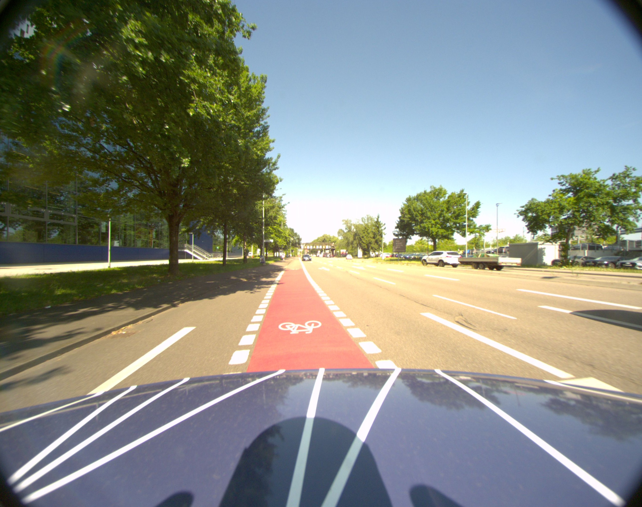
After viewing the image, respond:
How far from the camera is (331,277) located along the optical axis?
15.8m

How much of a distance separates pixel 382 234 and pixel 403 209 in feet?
95.0

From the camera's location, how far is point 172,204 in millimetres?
13544

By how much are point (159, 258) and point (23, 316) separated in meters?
34.7

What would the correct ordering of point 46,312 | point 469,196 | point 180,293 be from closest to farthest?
point 46,312, point 180,293, point 469,196

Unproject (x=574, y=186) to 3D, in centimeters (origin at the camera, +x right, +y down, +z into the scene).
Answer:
(2247, -621, 2010)

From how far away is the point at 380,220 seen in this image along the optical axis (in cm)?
6847

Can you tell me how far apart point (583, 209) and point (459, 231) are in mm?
20519

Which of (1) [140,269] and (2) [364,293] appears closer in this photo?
(2) [364,293]

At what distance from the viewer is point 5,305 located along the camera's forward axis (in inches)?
271

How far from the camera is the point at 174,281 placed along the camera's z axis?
520 inches

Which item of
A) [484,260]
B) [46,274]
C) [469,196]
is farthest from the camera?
[469,196]

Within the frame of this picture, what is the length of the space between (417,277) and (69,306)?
15522mm

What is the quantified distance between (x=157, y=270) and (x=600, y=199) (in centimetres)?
3636

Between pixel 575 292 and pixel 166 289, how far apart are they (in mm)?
16663

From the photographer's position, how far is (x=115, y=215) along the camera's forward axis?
15.8m

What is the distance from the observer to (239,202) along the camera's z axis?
1661cm

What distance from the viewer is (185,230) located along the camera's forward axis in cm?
2370

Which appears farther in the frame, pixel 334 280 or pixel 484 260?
pixel 484 260

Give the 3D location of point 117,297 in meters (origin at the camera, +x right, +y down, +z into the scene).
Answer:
(-7.78, 1.59, 8.58)

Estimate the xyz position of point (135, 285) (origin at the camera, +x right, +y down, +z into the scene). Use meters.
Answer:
(-9.23, 1.47, 11.12)

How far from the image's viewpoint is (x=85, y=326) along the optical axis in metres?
5.24

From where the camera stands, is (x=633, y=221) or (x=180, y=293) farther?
(x=633, y=221)
